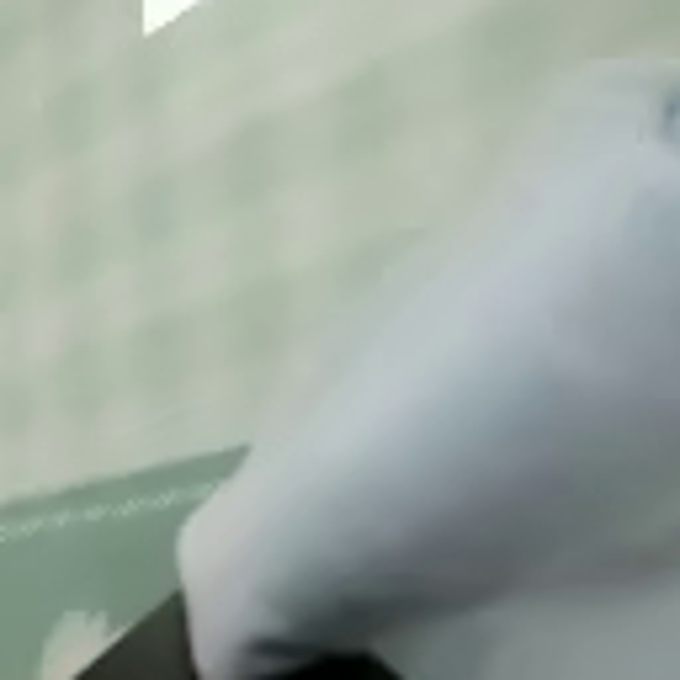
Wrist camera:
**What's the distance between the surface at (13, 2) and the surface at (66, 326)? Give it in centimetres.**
21.2

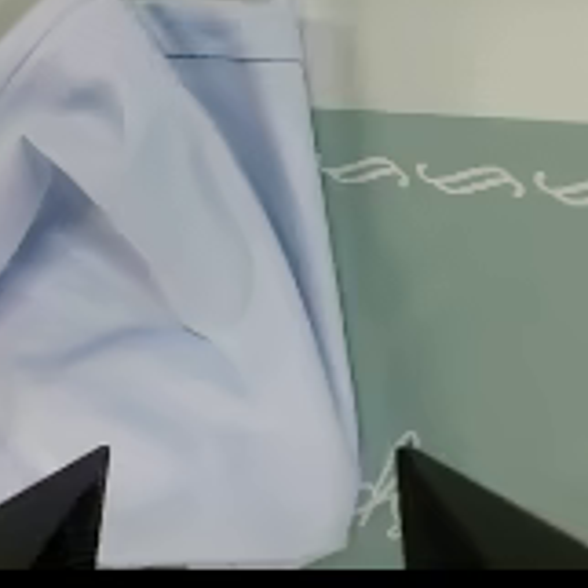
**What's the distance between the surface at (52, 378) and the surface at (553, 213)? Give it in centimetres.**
21.7

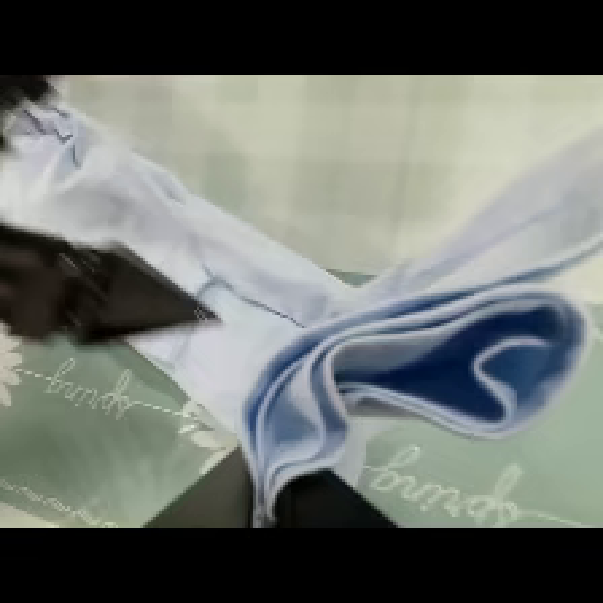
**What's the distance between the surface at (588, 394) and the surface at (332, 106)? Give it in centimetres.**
25.9

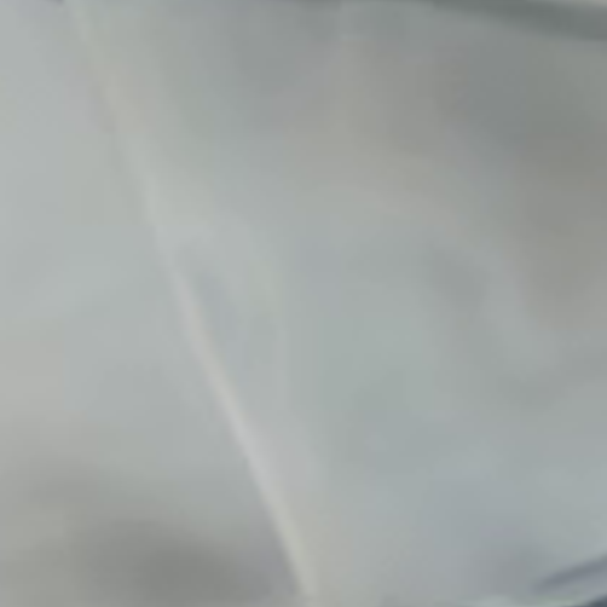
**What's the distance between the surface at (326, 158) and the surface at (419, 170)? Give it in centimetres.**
1.5

